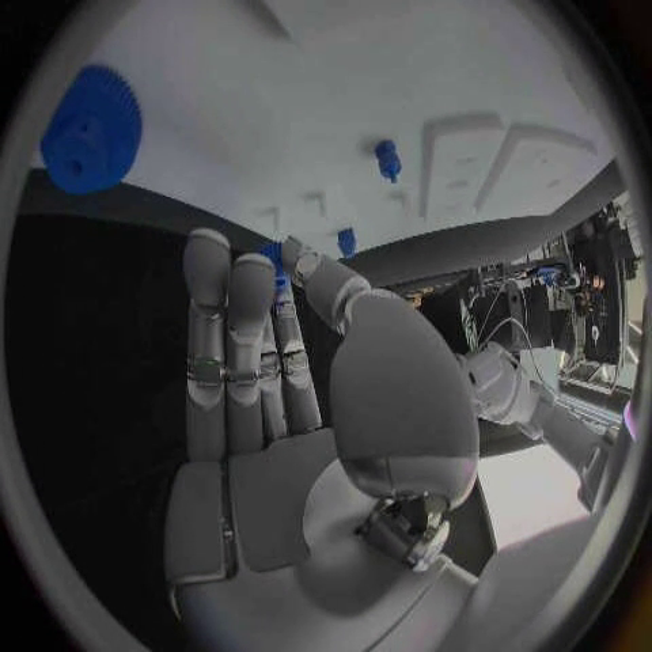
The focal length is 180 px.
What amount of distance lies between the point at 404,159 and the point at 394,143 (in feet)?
0.053

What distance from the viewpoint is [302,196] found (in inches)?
5.25

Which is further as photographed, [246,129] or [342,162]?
[342,162]

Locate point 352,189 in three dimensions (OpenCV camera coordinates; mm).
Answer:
(26, -89, 132)

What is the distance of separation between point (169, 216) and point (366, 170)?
16.8 centimetres

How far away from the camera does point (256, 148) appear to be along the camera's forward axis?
0.083 metres

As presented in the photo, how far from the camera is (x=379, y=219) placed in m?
0.181

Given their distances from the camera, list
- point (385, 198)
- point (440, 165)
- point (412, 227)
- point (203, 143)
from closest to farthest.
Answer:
point (203, 143), point (440, 165), point (385, 198), point (412, 227)

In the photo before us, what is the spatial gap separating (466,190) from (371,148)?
106mm

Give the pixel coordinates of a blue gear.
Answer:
[91,127]

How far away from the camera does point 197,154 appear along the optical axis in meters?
0.072

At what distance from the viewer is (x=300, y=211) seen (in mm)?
153

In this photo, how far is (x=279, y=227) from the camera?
0.171 metres

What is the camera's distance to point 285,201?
136mm

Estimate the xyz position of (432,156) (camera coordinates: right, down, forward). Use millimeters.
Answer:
(74, -90, 88)

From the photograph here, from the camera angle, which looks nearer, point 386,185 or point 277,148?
point 277,148

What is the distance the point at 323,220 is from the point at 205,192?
111mm

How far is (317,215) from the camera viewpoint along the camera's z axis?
162mm
